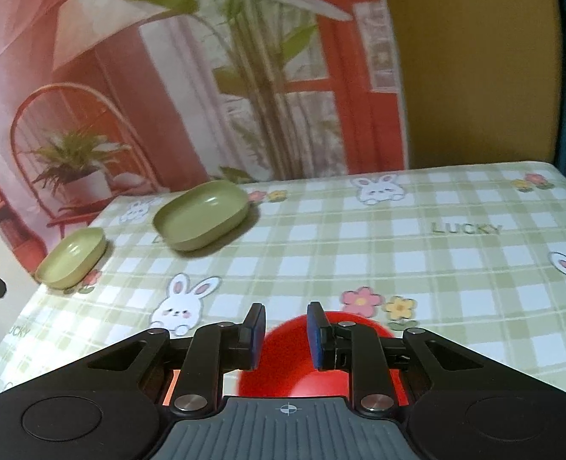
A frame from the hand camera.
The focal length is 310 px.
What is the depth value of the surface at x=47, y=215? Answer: 0.751 m.
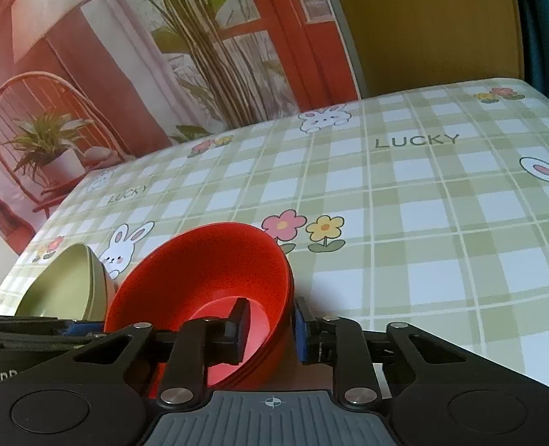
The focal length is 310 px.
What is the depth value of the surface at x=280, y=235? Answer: 0.265 m.
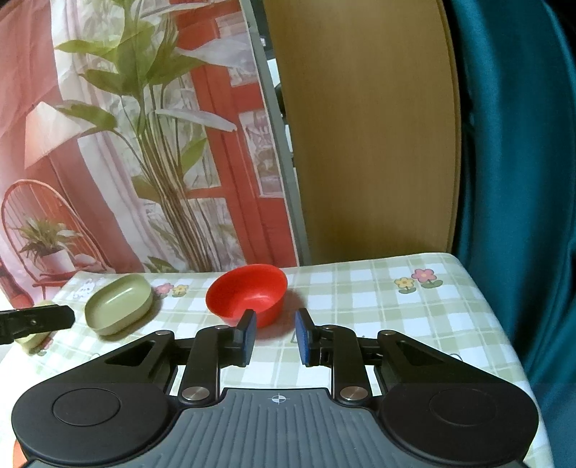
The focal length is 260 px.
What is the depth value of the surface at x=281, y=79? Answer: 0.379 m.
